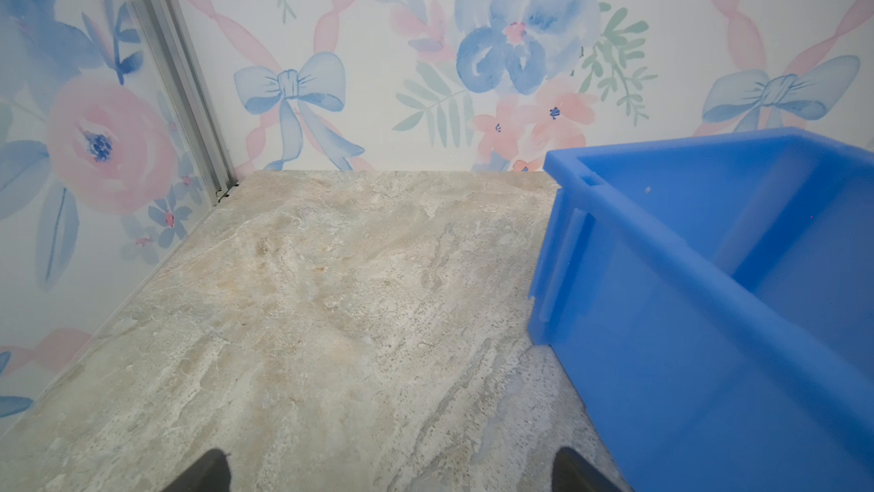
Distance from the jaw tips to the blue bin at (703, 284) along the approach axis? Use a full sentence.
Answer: Counting only the direction the gripper points, the blue bin is ahead of the jaw tips by 31 mm.
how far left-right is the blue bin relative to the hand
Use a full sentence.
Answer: Relative to the jaws, the side-to-side position of the blue bin is 100 mm to the right.
